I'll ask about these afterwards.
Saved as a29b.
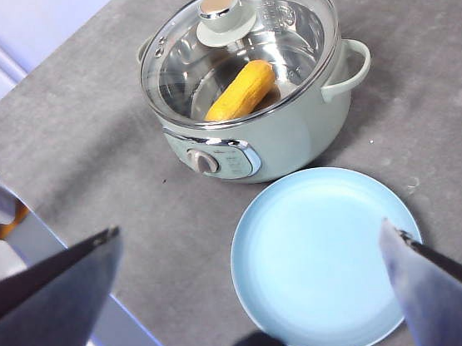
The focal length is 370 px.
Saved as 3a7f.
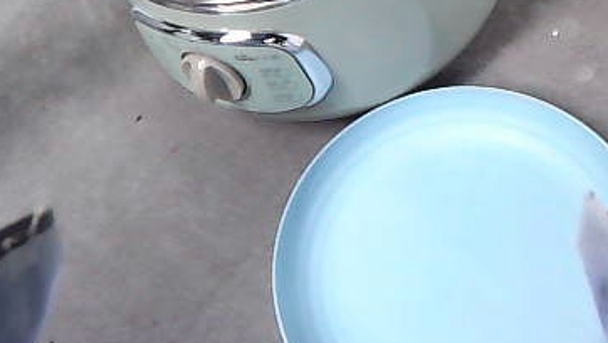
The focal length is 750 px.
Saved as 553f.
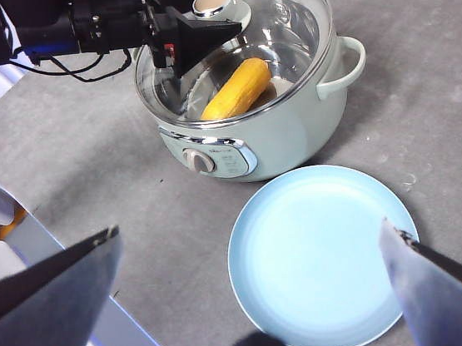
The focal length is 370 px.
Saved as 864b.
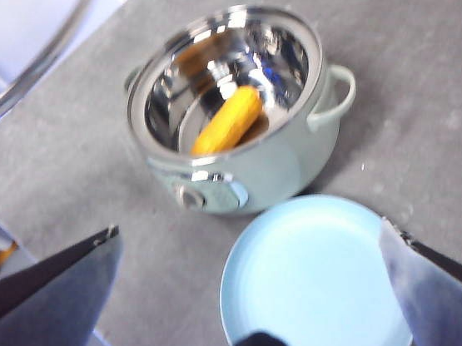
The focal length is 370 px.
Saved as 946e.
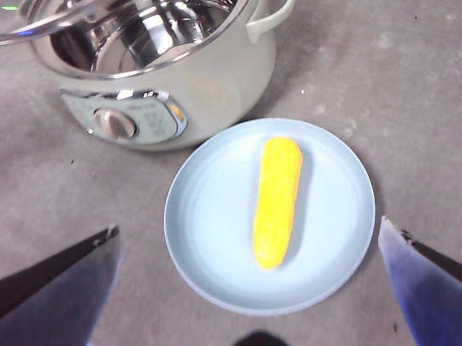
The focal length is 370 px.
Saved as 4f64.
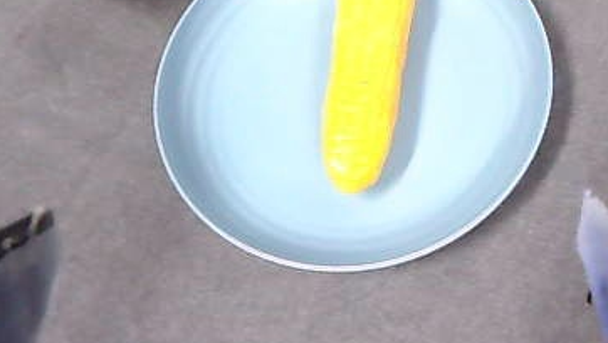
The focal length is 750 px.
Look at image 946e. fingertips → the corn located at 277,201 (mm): 206
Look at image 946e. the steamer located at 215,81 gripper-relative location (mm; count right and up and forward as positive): -37, 16, 243
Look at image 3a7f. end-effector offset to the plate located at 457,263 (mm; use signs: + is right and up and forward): 71, -168, 233
